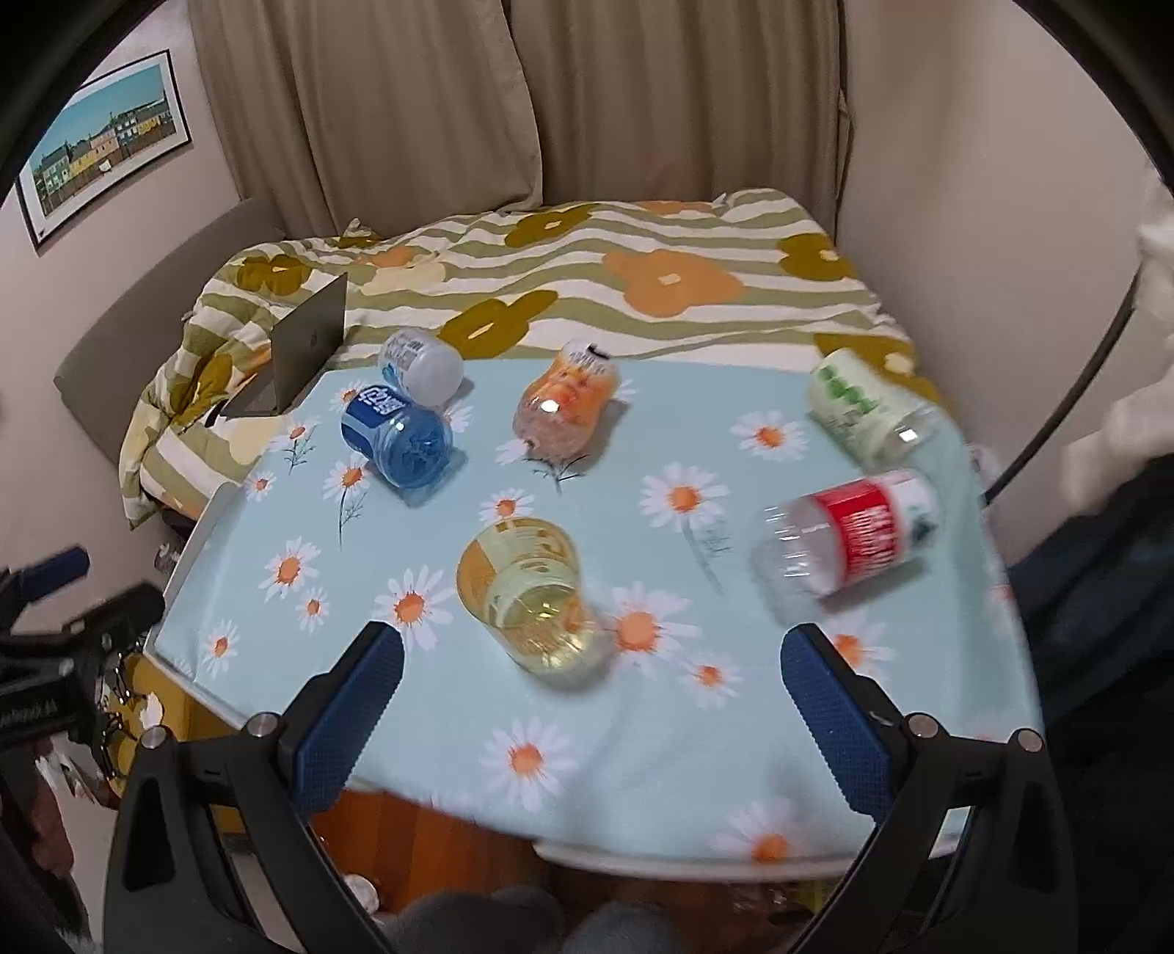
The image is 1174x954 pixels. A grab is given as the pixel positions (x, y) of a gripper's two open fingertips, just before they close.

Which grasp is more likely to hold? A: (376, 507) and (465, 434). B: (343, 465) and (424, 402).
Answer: B

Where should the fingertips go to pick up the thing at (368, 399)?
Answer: [[354, 473], [426, 403]]

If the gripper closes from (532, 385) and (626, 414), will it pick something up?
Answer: Yes

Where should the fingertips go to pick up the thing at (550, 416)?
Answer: [[503, 423], [610, 419]]

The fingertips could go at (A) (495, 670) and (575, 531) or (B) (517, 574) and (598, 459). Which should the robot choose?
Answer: A

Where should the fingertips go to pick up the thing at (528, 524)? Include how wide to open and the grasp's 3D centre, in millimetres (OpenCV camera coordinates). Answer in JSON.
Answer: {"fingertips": [[456, 626], [596, 553]], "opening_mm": 83, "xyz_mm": [-32, 46, 228]}

